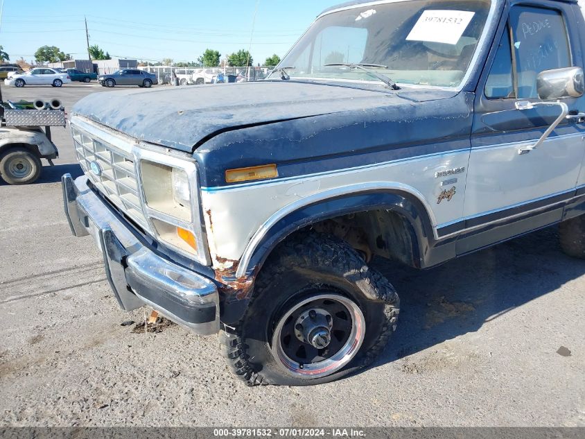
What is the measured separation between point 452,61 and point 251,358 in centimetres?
222

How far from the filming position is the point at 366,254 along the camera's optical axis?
337 centimetres

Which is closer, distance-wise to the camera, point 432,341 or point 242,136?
point 242,136

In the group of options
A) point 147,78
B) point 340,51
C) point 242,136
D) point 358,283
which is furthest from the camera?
point 147,78

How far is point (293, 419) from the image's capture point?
2543 millimetres

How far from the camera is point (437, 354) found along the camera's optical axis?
3130 mm

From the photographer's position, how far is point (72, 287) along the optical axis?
3955mm

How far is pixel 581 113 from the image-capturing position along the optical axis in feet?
11.7

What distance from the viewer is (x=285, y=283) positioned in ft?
8.09

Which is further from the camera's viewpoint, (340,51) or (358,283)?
(340,51)

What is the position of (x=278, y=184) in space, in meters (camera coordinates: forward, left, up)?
(2.16, 0.07, 0.16)

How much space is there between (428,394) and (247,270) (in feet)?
4.59

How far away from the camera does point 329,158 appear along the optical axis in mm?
2291

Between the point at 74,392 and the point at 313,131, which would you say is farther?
the point at 74,392

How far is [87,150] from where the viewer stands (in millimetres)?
3259

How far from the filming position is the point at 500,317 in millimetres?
3596

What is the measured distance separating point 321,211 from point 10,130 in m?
6.62

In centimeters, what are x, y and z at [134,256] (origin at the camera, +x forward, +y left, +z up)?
(246, 83, -20)

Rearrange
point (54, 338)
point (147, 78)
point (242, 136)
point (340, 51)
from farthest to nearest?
point (147, 78), point (340, 51), point (54, 338), point (242, 136)

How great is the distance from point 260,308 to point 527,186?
6.87 feet

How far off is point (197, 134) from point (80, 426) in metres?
1.65

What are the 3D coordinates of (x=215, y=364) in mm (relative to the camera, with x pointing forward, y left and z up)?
(3004, 492, -923)

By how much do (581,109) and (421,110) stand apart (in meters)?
1.81
